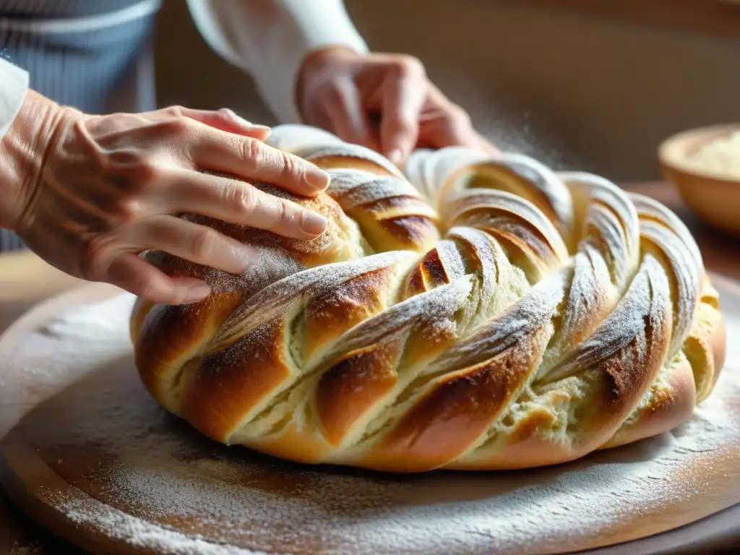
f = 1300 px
Question: Roughly how long would you say the braided bread loaf is?
Answer: Estimated 32.0 cm.

Question: What's the distance to the braided bread loaf from the camera position?
Answer: It's about 69.6 cm away.

